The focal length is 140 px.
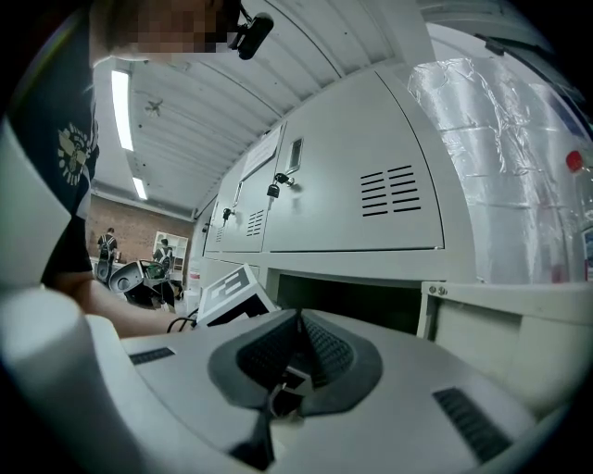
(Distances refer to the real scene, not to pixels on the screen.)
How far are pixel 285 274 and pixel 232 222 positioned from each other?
29.6cm

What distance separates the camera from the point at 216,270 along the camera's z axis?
0.469 meters

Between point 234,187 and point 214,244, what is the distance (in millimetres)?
259

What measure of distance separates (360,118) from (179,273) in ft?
17.715

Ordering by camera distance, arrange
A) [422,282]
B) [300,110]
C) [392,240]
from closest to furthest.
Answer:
[422,282]
[392,240]
[300,110]

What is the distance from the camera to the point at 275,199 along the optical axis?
0.295 metres

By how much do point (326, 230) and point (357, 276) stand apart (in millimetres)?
73

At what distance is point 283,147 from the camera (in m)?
0.330

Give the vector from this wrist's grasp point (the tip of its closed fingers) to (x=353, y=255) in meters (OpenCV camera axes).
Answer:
(0.073, -0.033, 0.051)

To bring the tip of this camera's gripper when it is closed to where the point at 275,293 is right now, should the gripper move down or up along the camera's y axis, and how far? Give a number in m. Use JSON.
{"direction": "down", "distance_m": 0.055}

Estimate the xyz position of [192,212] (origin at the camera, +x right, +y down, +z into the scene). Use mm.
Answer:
(-3494, -857, 3972)

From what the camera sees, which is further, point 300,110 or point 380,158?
point 300,110

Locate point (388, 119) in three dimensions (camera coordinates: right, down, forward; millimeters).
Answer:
(137, -179, 151)

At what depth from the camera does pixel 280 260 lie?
0.241 meters

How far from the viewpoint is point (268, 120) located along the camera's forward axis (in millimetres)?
1273

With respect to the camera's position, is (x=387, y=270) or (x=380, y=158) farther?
(x=380, y=158)

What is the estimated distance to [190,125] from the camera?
1208mm

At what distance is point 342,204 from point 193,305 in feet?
7.444

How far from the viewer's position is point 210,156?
181.3cm

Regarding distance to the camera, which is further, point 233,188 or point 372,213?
point 233,188

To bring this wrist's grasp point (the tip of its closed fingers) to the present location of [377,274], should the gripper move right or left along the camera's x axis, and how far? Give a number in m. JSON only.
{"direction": "right", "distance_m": 0.091}

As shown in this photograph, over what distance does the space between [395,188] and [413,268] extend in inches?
3.60

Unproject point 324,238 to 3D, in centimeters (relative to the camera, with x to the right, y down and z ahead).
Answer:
(3.7, 0.0, 19.0)

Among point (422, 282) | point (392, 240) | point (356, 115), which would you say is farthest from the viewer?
point (356, 115)

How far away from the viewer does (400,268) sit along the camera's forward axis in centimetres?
11.9

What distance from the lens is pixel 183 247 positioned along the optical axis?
3797mm

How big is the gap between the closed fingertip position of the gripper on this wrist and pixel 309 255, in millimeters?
101
